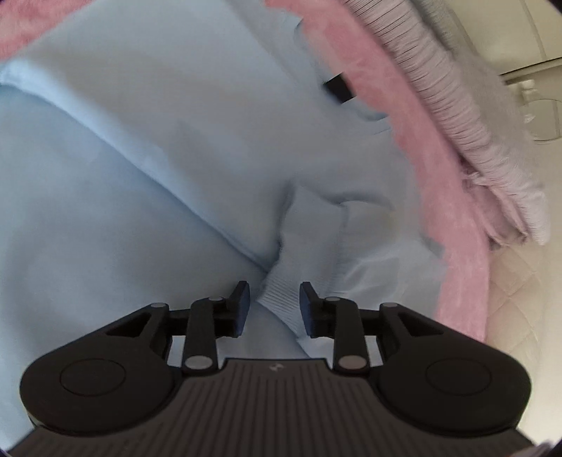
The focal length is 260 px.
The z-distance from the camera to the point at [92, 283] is 0.107m.
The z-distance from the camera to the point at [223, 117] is 0.166m.
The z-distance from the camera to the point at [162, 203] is 0.139m.
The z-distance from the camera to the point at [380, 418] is 0.041m.
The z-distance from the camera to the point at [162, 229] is 0.136m.
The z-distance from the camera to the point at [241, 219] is 0.167m.
